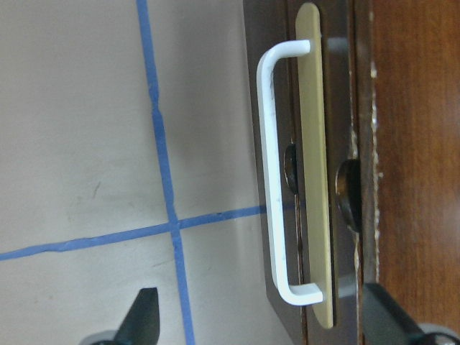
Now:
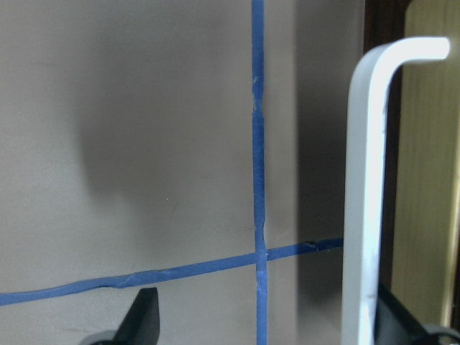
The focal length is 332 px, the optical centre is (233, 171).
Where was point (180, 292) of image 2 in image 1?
[108, 255]
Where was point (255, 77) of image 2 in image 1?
[150, 84]
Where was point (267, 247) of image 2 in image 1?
[178, 218]
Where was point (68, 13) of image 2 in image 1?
out of view
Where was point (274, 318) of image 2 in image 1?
[193, 276]
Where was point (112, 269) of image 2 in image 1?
[52, 237]
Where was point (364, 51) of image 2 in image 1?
[246, 52]
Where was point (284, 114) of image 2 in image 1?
[180, 111]
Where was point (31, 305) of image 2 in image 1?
out of view
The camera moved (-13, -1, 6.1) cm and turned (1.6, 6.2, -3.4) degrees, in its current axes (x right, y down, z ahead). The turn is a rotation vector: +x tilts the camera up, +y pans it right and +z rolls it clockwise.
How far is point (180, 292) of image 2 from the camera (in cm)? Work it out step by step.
Match in image 1: (108, 255)
Lens distortion: small
Corrected for the turn = (108, 255) rotated by (-1.6, -6.2, 3.4) degrees = (59, 260)
Parallax in x = 59 - 180 = -121 px
Pixels from centre = 59 - 233 = -174 px
Depth = (focal length * move right - pixels from centre * move ahead) / parallax = (332 * (-13) - (-174) * 6.1) / (-121) = (-4316 - (-1061.4)) / (-121) = -3254.6 / (-121) = 26.9 cm
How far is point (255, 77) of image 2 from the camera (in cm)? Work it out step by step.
Match in image 1: (150, 84)
Lens distortion: small
Corrected for the turn = (150, 84) rotated by (-1.6, -6.2, 3.4) degrees = (117, 85)
Parallax in x = 117 - 255 = -138 px
Pixels from centre = 117 - 233 = -116 px
Depth = (focal length * move right - pixels from centre * move ahead) / parallax = (332 * (-13) - (-116) * 6.1) / (-138) = (-4316 - (-707.6)) / (-138) = -3608.4 / (-138) = 26.1 cm
